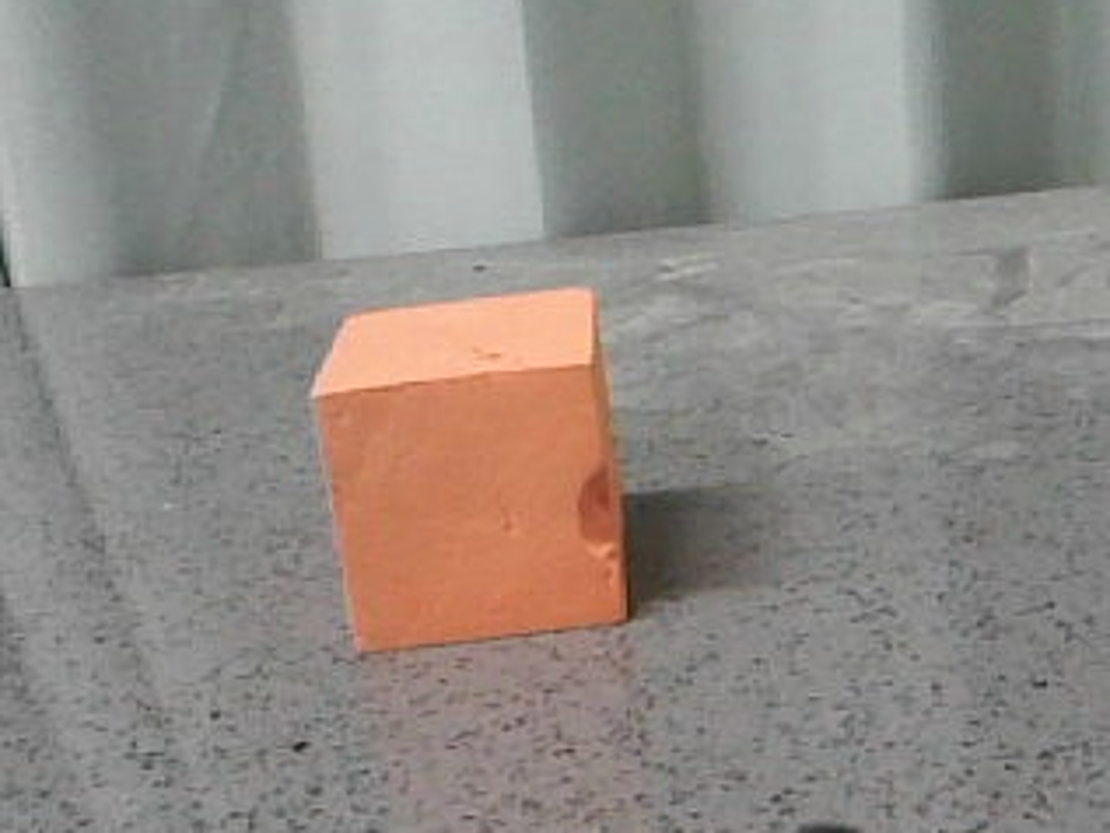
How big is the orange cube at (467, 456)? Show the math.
True span ≈ 7.8 cm
Edge pixels: (449, 305), (490, 635)
Span in the image = √((490 - 449)² + (635 - 305)²) = 333 px
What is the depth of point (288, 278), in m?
0.699
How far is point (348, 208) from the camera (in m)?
0.735
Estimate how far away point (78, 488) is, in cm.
49.7
